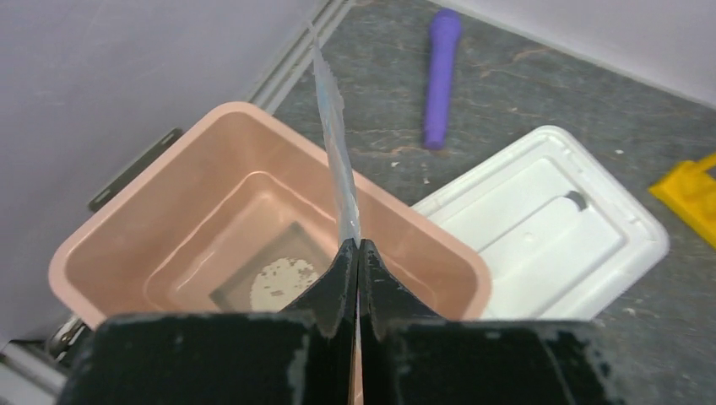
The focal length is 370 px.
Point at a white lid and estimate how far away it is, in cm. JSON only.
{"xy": [567, 240], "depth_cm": 45.4}
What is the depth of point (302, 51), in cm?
57.0
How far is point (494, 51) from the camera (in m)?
0.578
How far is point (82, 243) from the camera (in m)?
0.276
